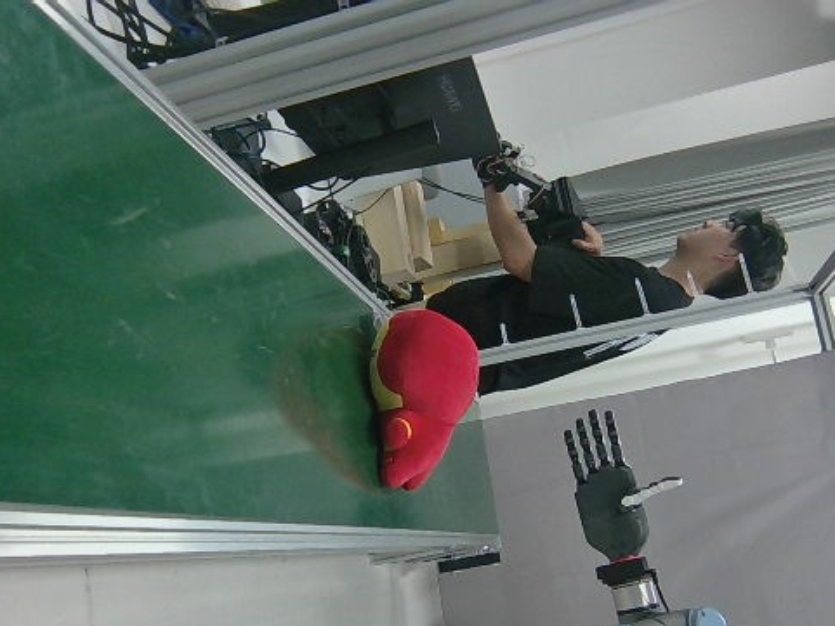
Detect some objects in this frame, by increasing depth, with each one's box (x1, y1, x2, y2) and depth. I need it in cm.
red plush toy: [370, 310, 479, 491]; 84.2 cm
black monitor: [262, 59, 500, 192]; 130.8 cm

